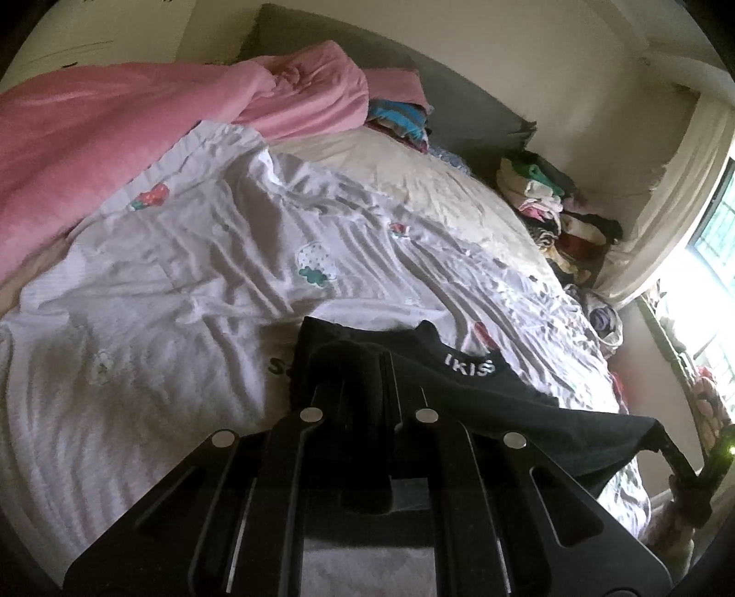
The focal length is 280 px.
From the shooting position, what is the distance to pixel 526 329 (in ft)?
1.732

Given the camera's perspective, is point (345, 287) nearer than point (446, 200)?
Yes

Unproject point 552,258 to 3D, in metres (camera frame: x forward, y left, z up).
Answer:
(1.538, -1.197, 0.226)

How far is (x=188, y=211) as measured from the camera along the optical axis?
1.122 ft

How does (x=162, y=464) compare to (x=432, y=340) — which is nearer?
(x=162, y=464)

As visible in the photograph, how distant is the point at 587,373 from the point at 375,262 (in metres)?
0.622

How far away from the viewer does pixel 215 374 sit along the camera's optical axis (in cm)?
21.4

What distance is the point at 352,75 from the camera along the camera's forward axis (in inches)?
41.83

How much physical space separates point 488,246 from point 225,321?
78.1 centimetres

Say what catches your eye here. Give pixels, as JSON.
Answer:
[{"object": "bed", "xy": [459, 203]}, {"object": "black garment", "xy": [495, 396]}]

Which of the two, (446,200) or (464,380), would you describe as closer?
(464,380)

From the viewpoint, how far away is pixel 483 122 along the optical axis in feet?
5.240

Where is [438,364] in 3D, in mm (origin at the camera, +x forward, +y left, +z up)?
(328, -87, -86)

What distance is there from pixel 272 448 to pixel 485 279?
1.982 feet

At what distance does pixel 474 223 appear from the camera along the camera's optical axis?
917mm

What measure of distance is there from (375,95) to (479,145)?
855 mm

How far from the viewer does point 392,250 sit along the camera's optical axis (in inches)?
19.25

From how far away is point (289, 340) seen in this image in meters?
0.270
